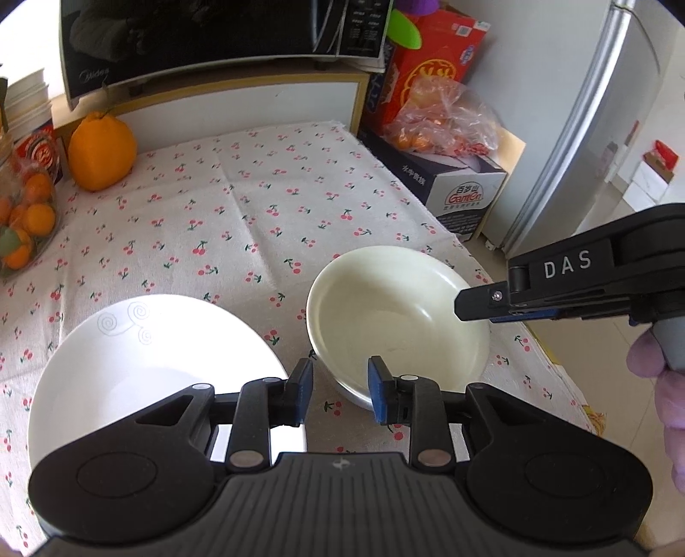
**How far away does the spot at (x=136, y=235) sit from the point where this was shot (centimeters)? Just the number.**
26.4

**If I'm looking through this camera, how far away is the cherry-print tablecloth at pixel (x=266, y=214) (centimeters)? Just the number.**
30.6

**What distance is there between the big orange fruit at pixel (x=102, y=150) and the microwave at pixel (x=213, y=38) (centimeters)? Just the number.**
18.7

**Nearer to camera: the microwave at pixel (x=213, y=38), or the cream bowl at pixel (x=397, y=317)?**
cream bowl

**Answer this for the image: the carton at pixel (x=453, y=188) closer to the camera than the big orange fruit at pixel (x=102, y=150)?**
Nope

